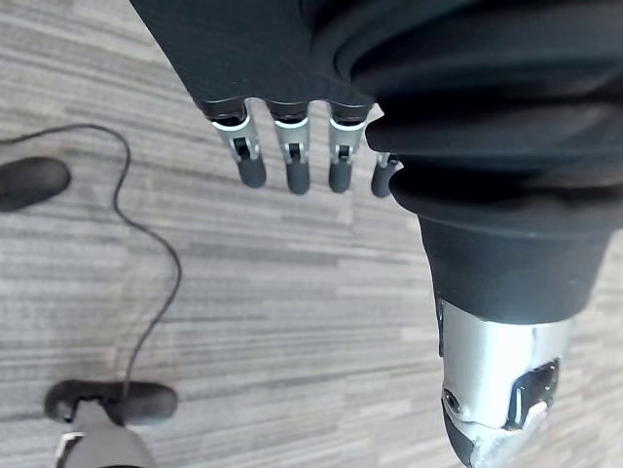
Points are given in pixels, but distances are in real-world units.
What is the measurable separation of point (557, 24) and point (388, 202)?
745 millimetres

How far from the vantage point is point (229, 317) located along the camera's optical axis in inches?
21.67

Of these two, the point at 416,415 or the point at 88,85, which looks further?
the point at 416,415

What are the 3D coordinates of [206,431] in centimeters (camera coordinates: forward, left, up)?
(52.5, 20.7, -33.9)

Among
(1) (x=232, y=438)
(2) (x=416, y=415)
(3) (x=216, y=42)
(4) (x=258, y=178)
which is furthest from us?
(2) (x=416, y=415)

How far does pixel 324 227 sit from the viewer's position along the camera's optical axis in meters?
0.66

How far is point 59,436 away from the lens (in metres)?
0.42

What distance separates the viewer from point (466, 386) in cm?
13.5

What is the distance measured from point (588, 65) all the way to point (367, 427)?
818 mm

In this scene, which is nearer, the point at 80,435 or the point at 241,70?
the point at 241,70

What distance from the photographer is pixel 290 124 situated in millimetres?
158

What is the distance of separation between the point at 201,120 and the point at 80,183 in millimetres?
221

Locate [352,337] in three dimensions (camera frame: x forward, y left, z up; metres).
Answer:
(0.692, -0.075, -0.224)

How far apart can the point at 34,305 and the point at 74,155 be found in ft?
0.75

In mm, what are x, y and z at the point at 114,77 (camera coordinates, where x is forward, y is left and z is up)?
(469, 336, 268)

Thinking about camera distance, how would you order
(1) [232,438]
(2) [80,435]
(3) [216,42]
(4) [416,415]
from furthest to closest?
(4) [416,415]
(1) [232,438]
(2) [80,435]
(3) [216,42]

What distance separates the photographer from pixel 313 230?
64.8cm

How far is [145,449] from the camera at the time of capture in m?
0.42

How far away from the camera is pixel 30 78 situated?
0.42m

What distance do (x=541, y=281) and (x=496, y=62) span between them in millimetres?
50

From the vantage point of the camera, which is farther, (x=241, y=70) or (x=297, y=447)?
(x=297, y=447)

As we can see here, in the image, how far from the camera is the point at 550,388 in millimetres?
126

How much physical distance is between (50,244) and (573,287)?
1.903 feet
